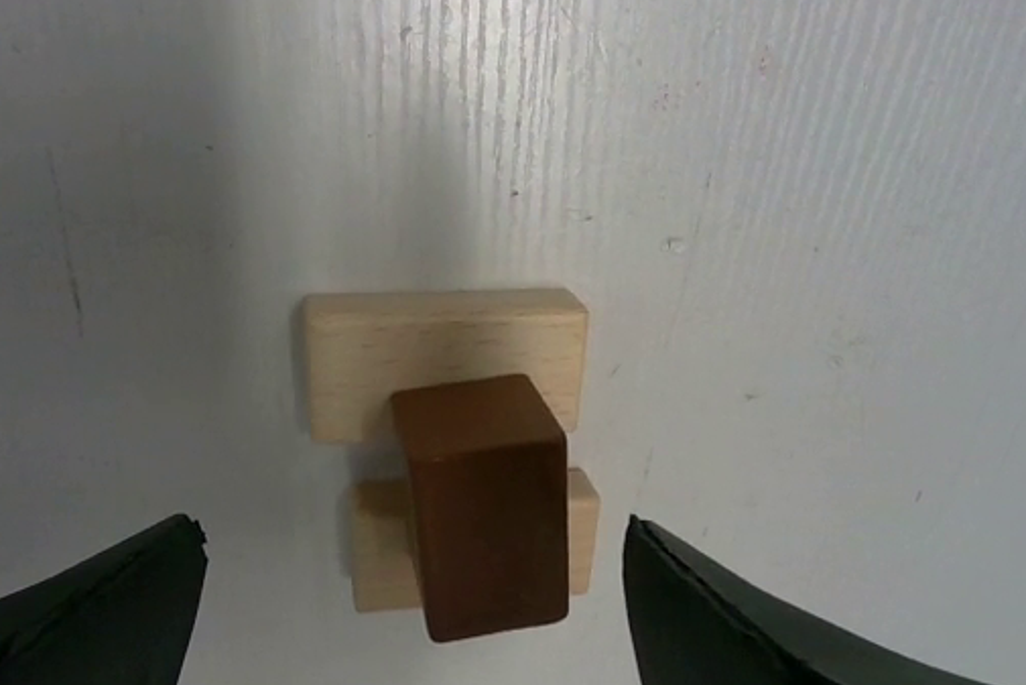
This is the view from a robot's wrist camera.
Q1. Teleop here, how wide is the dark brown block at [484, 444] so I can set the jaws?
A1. approximately 1.1 in

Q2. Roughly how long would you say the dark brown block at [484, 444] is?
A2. approximately 2.0 in

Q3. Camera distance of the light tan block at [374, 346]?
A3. approximately 6.4 in

